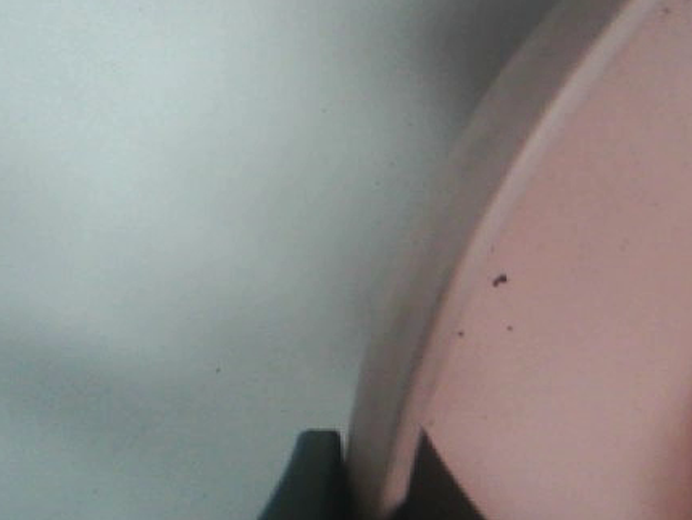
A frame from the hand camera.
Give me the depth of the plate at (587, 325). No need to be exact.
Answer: about 125mm
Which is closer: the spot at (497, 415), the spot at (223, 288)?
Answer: the spot at (497, 415)
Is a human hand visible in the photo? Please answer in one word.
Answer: No
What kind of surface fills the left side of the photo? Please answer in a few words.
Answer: A plain, pale grey surface
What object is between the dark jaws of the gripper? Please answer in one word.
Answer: Plate
